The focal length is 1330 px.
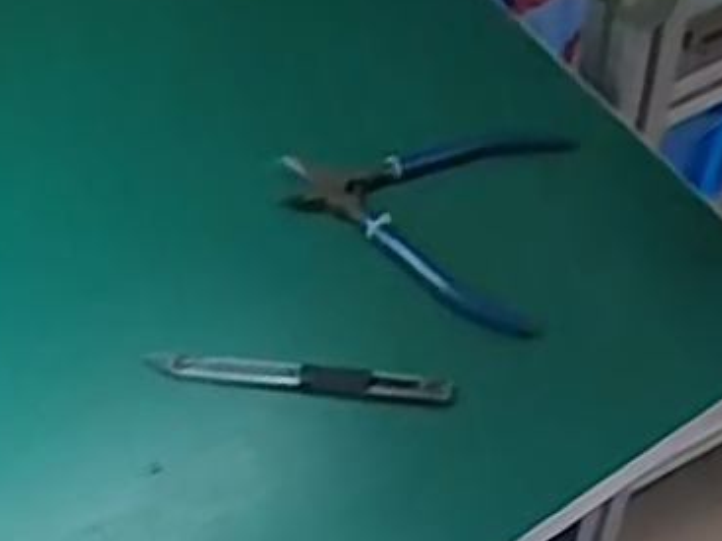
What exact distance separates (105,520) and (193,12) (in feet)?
1.117

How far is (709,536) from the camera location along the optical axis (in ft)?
4.270

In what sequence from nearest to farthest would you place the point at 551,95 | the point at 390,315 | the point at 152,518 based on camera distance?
the point at 152,518, the point at 390,315, the point at 551,95

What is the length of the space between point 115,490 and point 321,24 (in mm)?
320

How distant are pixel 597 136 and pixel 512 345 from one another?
13.7cm

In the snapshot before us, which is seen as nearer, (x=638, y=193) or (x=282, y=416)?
(x=282, y=416)

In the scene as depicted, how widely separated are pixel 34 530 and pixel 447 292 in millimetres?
216

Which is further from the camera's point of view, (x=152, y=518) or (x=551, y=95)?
(x=551, y=95)

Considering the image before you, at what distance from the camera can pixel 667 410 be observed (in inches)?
25.03

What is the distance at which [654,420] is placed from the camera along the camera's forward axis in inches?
24.96

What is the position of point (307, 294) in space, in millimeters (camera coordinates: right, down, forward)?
(-27, 12, 676)

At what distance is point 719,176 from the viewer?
109.7 cm

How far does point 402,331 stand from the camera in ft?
2.088

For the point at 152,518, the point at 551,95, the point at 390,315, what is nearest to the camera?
the point at 152,518

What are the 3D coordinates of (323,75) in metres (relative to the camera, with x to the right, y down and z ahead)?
(-0.021, -0.110, 0.763)

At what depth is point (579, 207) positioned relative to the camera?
65.2 cm

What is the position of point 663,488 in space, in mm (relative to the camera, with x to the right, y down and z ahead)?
(304, 220, 1320)

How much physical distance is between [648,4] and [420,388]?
24.5 centimetres

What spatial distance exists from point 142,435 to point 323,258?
0.436 feet

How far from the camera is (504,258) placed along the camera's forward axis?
25.42 inches

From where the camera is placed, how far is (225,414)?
60.8 cm

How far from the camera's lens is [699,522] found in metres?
1.303

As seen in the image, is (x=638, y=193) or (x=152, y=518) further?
(x=638, y=193)
